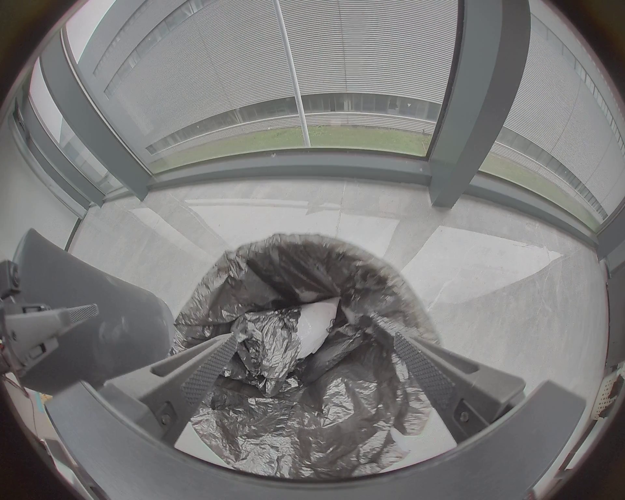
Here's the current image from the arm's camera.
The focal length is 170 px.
> The surface at <462, 215> or the surface at <165, 207>, which one's closer? Reply in plain English.
The surface at <462, 215> sits closer.
> How far back from the lens is the surface at <439, 182>? Reply in plain English.
32.7 cm from the camera.
> Is the surface at <408, 217> nearer than 20 cm to the camera or not?
no
> Tell me how much more distant the surface at <425, 200> is than the surface at <449, 328>. Reply in plain English.
10.2 cm more distance.
> Checking: how far is the surface at <379, 215> from my camera right now? Reply in plain English.
Roughly 39.7 cm.
> How much is the distance from the surface at <439, 182> to the surface at <379, 215>? Reply in plain English.
My estimate is 17.3 cm.
> How far is the surface at <165, 207> located from the surface at <425, 200>? Reply in plain English.
Estimated: 99.2 cm.
